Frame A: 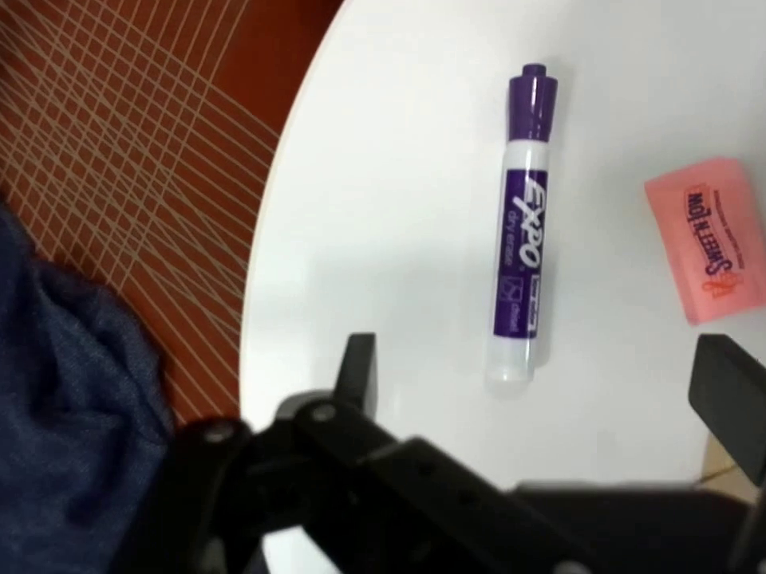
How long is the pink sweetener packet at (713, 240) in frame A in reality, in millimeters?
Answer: 60
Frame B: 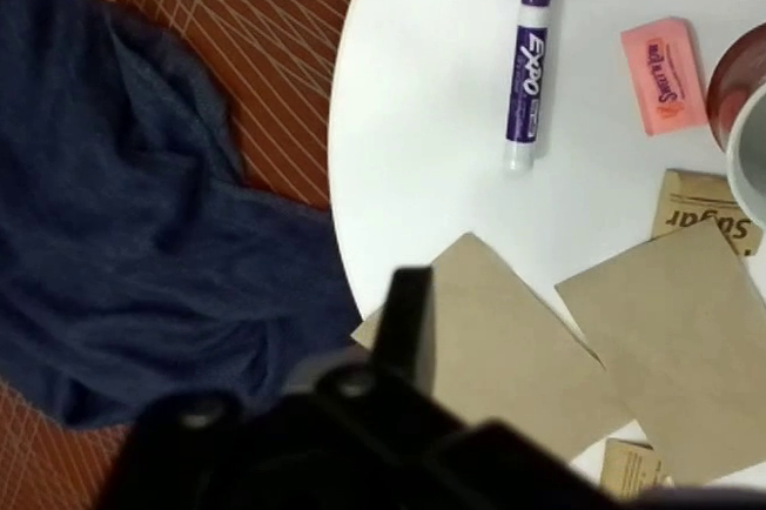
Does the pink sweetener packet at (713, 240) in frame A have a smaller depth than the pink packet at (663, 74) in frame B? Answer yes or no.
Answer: yes
